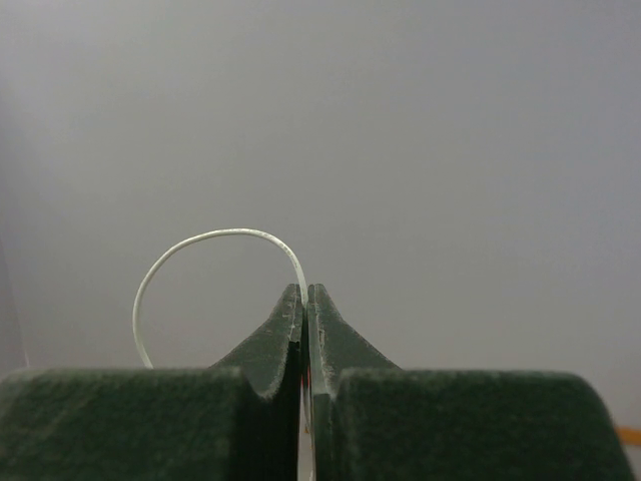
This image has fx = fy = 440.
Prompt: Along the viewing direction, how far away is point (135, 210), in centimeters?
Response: 69.3 centimeters

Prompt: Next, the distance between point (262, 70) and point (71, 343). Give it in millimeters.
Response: 632 millimeters

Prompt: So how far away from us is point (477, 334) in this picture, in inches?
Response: 23.4 inches

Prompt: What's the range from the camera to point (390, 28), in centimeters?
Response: 52.3 centimeters

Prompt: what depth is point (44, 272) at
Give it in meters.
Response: 0.787 meters

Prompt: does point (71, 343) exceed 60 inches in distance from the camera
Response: No

